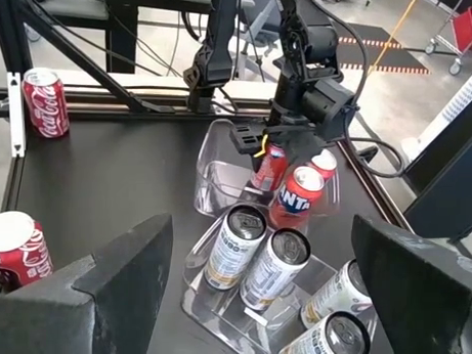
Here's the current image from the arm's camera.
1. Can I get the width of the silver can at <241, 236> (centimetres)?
I'd say 5.2 centimetres.
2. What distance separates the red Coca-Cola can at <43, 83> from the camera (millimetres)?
It's 574 millimetres away.
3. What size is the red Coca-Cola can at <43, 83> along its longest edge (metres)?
I'd say 0.130 metres.
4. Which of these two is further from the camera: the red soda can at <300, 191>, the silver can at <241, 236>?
The red soda can is the more distant one.
